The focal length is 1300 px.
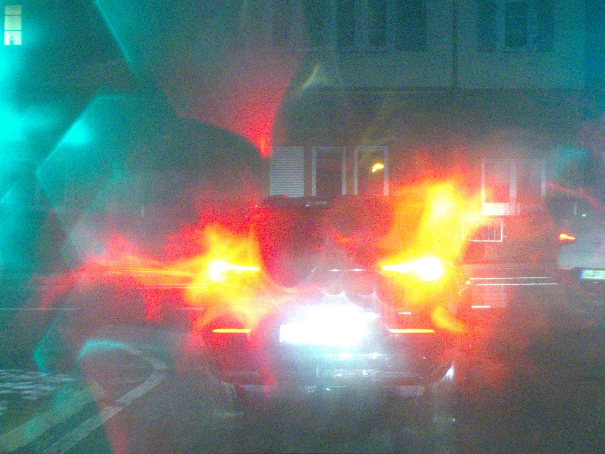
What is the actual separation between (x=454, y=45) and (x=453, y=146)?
91.8 inches

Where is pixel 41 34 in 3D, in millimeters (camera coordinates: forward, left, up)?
(30992, 6253, 4577)

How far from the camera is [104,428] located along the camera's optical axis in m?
8.86

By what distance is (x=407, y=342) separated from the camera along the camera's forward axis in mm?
8277

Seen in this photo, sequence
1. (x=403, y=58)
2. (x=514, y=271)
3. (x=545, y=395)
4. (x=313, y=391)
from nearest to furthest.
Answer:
(x=313, y=391)
(x=545, y=395)
(x=514, y=271)
(x=403, y=58)

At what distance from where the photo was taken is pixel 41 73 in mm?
31040

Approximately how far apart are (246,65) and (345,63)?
7.65ft

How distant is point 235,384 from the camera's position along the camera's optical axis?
27.5 feet

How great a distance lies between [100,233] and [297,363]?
20415 mm

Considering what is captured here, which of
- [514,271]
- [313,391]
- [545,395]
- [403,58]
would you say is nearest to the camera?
[313,391]

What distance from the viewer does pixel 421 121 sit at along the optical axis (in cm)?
3037

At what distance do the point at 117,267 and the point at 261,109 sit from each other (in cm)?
536

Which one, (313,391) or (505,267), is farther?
(505,267)

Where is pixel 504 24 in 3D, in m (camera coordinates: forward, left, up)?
(30.15, -4.71, 4.69)

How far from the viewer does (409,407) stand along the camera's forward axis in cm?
840

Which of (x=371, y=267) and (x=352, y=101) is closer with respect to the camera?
(x=371, y=267)

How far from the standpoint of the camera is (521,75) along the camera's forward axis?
30.2 m

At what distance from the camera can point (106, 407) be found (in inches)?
381

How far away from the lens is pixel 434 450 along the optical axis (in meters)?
8.23

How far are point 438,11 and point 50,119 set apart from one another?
378 inches

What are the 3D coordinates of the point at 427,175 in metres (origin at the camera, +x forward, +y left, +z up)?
(30.34, -2.94, 1.20)

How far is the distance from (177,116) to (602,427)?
22.8 m

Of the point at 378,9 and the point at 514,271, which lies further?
the point at 378,9
